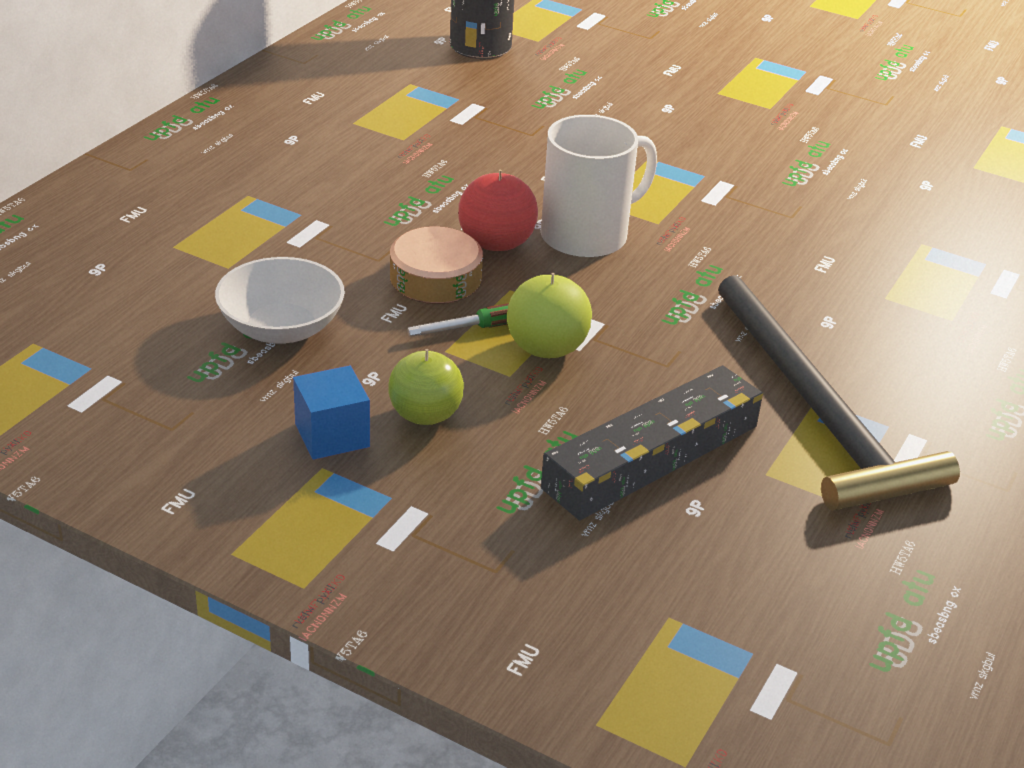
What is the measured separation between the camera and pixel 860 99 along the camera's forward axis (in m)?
1.763

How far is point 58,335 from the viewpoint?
4.328 ft

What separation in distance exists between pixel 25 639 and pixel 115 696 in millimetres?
248

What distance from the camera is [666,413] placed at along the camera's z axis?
1.218m

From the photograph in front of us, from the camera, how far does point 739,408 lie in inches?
48.63

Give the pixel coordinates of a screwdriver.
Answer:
(480, 318)

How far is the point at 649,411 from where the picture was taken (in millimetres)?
1219

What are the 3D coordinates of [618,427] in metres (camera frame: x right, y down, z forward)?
(0.084, 0.034, 1.200)

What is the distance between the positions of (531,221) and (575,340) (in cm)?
18.0

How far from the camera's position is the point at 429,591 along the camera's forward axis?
109.9 cm

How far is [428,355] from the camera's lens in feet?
4.038

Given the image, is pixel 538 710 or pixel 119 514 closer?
pixel 538 710

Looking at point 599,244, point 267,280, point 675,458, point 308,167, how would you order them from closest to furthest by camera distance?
point 675,458, point 267,280, point 599,244, point 308,167

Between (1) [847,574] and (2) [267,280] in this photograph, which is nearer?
(1) [847,574]

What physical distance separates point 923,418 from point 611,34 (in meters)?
0.769

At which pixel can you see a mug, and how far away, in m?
(591, 184), 1.416 m

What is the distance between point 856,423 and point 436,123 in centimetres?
63.9

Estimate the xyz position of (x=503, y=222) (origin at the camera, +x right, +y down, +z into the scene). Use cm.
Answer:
(-0.8, -15.0, 141.8)

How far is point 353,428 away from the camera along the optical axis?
47.43 inches
